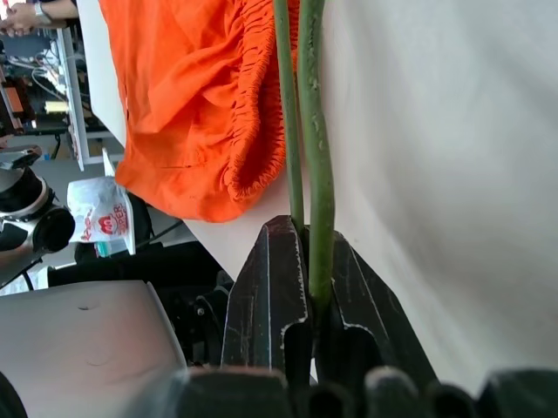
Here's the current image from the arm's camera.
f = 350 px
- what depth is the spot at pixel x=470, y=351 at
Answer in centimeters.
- about 10.0 centimetres
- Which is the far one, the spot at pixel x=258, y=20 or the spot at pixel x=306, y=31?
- the spot at pixel x=258, y=20
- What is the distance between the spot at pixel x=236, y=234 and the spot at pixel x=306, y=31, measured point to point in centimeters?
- about 15.2 centimetres
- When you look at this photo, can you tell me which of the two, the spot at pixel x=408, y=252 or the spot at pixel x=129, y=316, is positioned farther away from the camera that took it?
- the spot at pixel x=129, y=316
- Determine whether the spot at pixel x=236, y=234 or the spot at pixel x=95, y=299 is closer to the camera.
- the spot at pixel x=236, y=234
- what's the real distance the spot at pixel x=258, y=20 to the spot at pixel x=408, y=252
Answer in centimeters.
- about 10.6 centimetres
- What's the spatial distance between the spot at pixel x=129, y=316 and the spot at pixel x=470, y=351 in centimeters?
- about 29.2 centimetres
